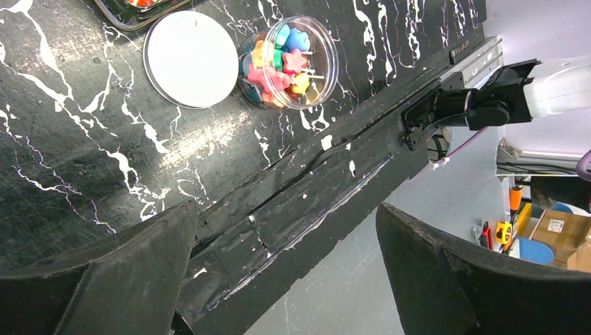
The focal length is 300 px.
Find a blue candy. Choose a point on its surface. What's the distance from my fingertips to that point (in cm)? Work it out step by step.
Where the fingertips would meet: at (285, 206), depth ≈ 14.9 cm
Blue candy: at (298, 40), depth ≈ 28.6 cm
Forward = object depth - fingertip depth = 28.6 - 14.9 = 13.7 cm
Right of the fingertips ≈ 1.1 cm
Down from the fingertips ≈ -14.2 cm
Total distance = sqrt(forward^2 + right^2 + down^2) = sqrt(13.7^2 + 1.1^2 + (-14.2)^2) = 19.8 cm
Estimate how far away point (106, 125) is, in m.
0.241
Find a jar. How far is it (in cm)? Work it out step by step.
Location: (288, 58)
Edge pixels: (239, 62), (337, 62)
Apparent size = 337 - 239 = 98 px
Actual size ≈ 9.7 cm
Depth = focal length * actual size / apparent size = 300 * 9.7 / 98 = 29.7 cm
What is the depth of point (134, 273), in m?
0.090
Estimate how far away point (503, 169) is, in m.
0.754
